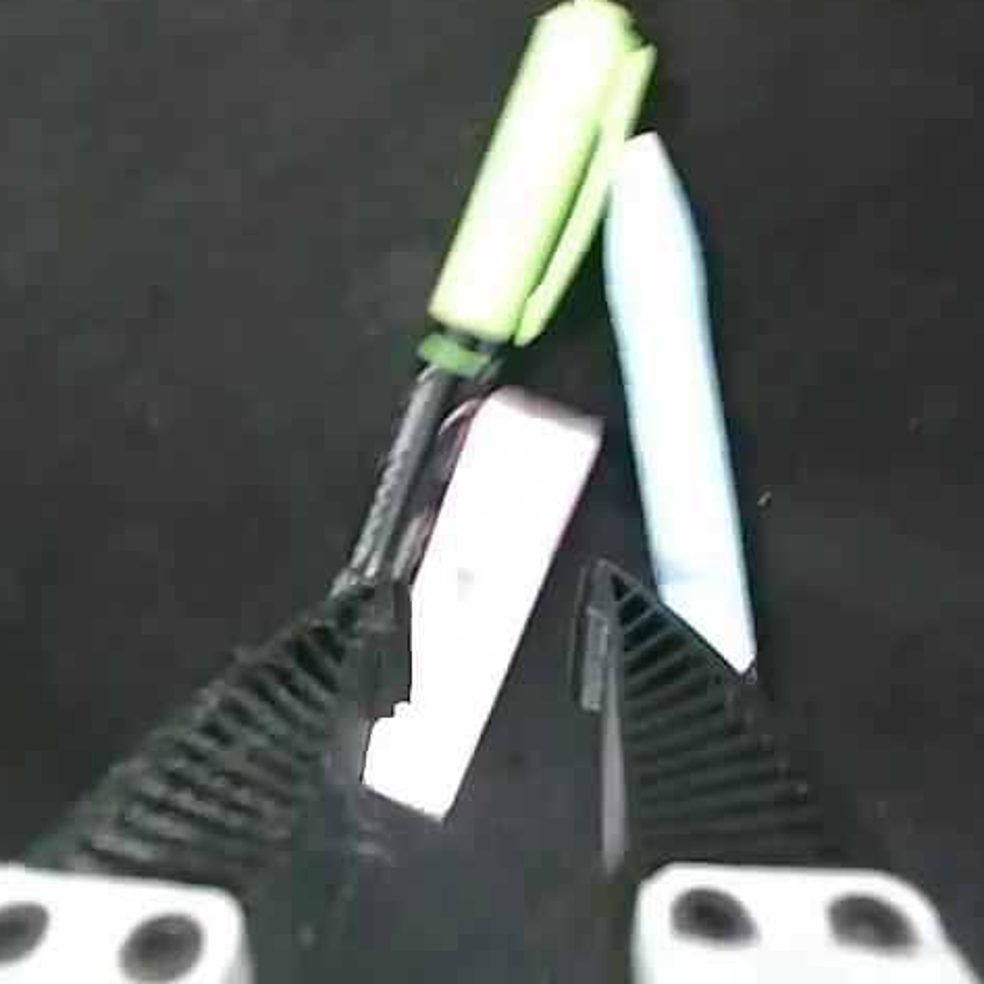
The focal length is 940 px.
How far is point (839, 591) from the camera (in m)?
0.14
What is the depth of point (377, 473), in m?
0.14
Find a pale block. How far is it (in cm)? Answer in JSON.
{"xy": [475, 571], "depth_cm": 13.2}
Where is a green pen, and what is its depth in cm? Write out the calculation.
Location: (533, 173)
Edges: (438, 282), (545, 323)
Apparent span = √((545 − 438)² + (323 − 282)²) = 115 px
True span ≈ 1.5 cm
Distance from the camera = focal length × true span ÷ apparent span = 940 × 1.5 ÷ 115 = 12.3 cm
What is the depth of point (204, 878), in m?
0.08
